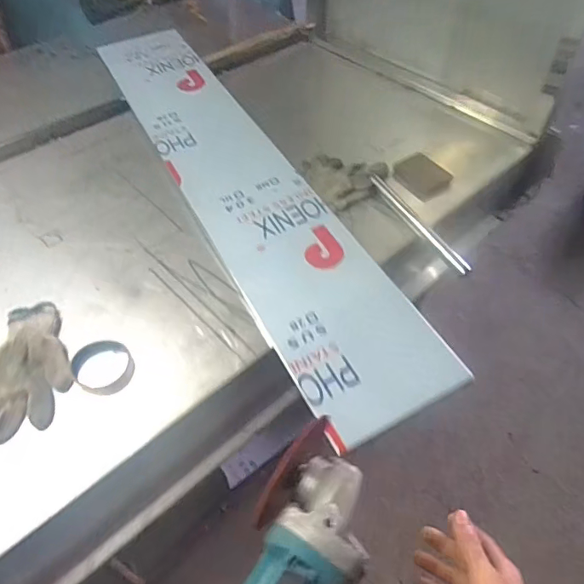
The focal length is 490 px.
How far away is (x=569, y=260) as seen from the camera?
216.2 cm

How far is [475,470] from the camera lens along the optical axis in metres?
1.445

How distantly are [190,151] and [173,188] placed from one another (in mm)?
104

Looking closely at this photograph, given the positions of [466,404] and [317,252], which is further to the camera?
[466,404]

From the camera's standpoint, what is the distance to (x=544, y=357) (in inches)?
64.28

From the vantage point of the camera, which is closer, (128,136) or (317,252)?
(317,252)

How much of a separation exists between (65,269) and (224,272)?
0.271 meters

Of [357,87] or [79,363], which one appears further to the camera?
[357,87]

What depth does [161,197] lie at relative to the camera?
0.935 meters

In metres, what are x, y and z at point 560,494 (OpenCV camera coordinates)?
(0.769, 0.579, 1.396)

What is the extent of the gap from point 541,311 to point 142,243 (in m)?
1.439

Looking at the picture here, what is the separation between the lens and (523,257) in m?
1.881

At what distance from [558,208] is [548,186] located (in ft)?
0.506

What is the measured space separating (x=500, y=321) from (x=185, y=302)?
130.2 cm

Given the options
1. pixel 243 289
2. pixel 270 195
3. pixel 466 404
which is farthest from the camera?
pixel 466 404

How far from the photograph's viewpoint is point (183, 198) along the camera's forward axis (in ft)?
3.036

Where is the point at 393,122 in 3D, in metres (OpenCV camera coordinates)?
(0.240, -0.401, 1.151)

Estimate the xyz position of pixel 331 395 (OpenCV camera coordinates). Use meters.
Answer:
(0.055, 0.143, 0.672)

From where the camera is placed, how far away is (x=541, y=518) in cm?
136.4

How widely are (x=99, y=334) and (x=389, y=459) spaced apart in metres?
0.962

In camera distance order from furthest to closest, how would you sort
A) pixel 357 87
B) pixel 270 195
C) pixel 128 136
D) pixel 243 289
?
pixel 357 87 > pixel 128 136 > pixel 270 195 > pixel 243 289

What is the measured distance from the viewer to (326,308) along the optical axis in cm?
75.5

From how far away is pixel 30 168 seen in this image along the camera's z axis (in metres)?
0.992
